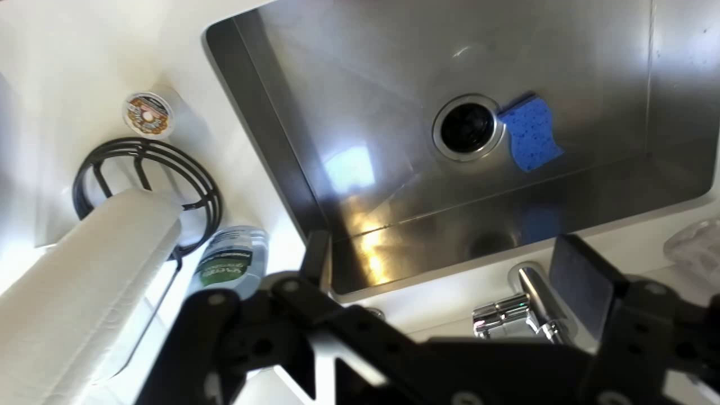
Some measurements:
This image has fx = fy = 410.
**Question:** How far is pixel (228,174) located from pixel (671,246) in centimeters? A rough figure will do. Tell me briefly.
**Answer:** Roughly 67 cm.

**Question:** Under 30 cm from the camera, pixel (506,144)?
**Answer:** no

**Question:** From where the camera sits, does pixel (228,174) lie nearer than pixel (693,161)?
**Answer:** yes

**Question:** Pixel (506,144) to pixel (464,241), how far in centimeters? A rough figure will do. Tell me briefly.
**Answer:** About 18 cm apart.

**Question:** Please tell me the depth of pixel (464,241) as seen from the camera. (Unit: centimeters) A rough figure will do. Tell me briefly.
**Answer:** About 70 cm.

**Question:** what is distance between pixel (693,161) and pixel (522,250)
(Unit: centimeters) A rough figure will do. Tell me briefly.
**Answer:** 29 cm or so.

